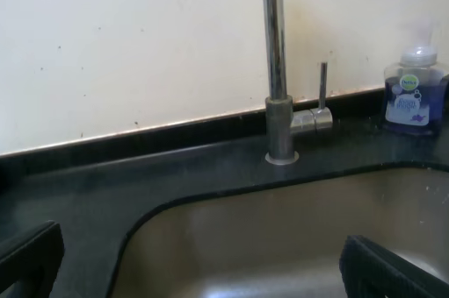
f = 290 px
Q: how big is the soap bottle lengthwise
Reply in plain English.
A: The longest measurement of the soap bottle is around 12.4 cm.
